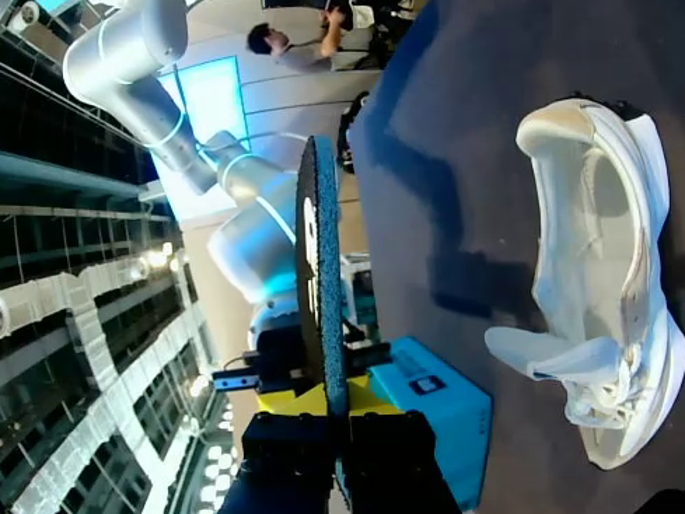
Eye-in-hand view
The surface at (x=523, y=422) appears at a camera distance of 307 millimeters.
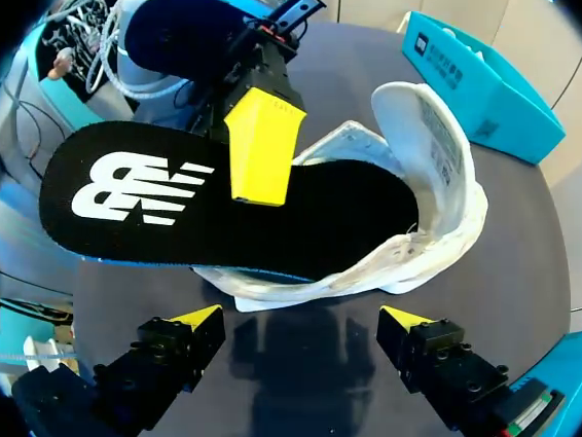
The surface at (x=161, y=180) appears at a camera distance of 67 millimeters.
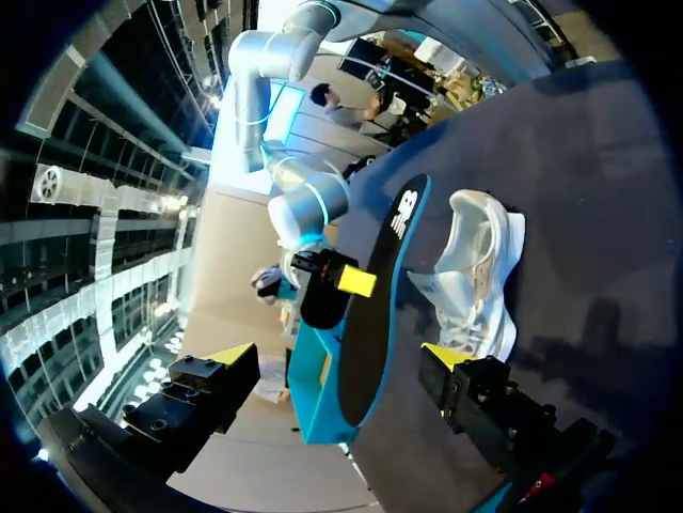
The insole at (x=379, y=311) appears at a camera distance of 190 millimeters.
